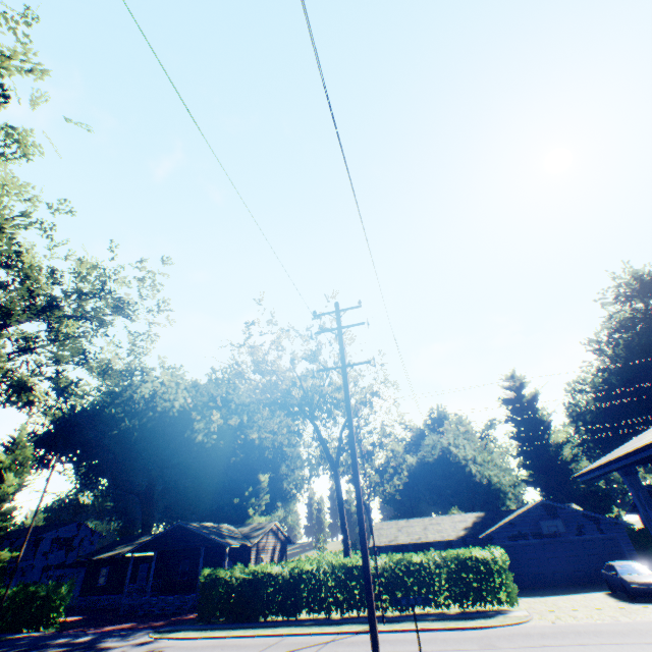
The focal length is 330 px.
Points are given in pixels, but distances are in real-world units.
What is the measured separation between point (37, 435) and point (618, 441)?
90643 mm

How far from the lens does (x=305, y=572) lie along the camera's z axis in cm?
2130

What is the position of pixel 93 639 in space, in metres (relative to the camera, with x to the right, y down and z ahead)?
(-14.02, 18.87, 19.64)

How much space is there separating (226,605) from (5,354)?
2024 centimetres

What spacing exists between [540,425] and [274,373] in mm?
37147

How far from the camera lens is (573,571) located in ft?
82.3

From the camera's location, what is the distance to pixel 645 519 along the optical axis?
577 centimetres

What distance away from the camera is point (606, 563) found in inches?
827

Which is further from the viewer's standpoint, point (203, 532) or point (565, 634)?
point (203, 532)

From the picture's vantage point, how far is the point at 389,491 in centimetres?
5381

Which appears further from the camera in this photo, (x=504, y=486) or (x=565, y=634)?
(x=504, y=486)

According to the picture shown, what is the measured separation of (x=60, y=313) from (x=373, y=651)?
1917 cm

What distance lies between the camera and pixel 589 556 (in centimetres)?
2528

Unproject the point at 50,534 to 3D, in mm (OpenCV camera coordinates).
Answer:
(-42107, 31833, 49812)

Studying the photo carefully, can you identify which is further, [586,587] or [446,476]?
[446,476]

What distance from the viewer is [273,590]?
69.1 ft

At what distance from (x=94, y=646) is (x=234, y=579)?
25.5 feet

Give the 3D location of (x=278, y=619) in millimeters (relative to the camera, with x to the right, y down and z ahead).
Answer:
(-3045, 18891, 20953)

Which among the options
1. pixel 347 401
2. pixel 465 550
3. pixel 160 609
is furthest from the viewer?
pixel 160 609

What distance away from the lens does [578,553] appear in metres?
25.5

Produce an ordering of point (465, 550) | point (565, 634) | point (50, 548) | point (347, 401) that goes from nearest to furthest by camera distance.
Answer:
point (347, 401) → point (565, 634) → point (465, 550) → point (50, 548)

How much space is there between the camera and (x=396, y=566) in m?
20.3

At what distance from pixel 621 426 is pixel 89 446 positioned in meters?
77.8
